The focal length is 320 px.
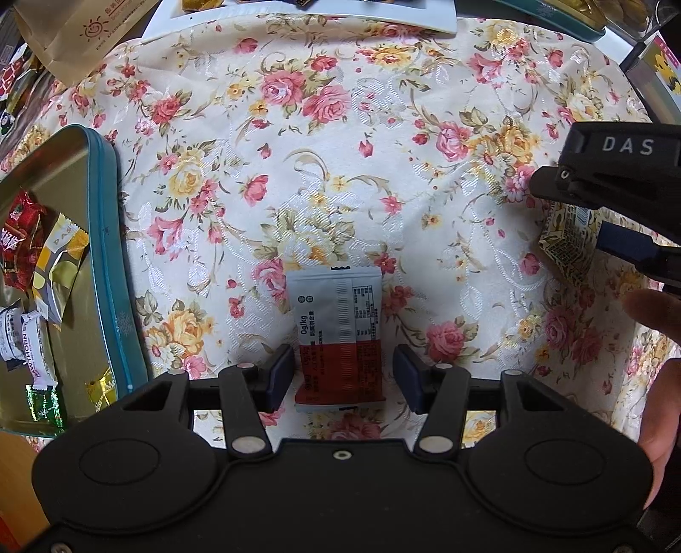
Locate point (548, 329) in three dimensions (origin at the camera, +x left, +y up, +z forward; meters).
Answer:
(-0.127, -0.033, 0.166)

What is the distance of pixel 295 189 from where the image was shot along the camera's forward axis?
6.64 inches

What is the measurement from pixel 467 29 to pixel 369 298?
0.20 m

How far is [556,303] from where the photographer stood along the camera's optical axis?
0.17 m

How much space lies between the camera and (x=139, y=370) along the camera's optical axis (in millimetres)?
154

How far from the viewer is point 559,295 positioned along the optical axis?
16.7 cm

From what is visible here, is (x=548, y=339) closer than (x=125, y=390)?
No

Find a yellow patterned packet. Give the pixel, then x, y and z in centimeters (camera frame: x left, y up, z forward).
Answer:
[568, 251], at (-13.0, 1.5, 15.0)

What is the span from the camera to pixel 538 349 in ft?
0.54

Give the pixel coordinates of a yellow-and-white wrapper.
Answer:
(59, 264)

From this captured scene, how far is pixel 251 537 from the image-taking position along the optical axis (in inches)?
1.42

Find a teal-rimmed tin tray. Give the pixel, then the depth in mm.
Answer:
(108, 264), 145 mm

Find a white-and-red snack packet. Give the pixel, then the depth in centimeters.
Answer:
(338, 337), 15.2 centimeters

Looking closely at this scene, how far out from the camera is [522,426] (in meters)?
0.06

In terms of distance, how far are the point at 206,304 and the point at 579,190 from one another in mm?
196

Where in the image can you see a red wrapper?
(21, 238)

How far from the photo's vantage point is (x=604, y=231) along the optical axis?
146 millimetres

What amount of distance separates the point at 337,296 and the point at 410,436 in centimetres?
9.4

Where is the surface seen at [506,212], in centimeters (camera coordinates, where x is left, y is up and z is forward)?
(-9.5, 3.8, 16.7)

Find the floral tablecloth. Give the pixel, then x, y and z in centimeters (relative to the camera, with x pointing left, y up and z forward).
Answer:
(340, 149), at (0.2, 7.2, 16.9)

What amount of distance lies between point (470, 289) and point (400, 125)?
10.2 cm

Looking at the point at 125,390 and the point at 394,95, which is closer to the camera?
the point at 125,390

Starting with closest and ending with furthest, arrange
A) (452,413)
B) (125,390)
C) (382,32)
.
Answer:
(452,413) → (125,390) → (382,32)
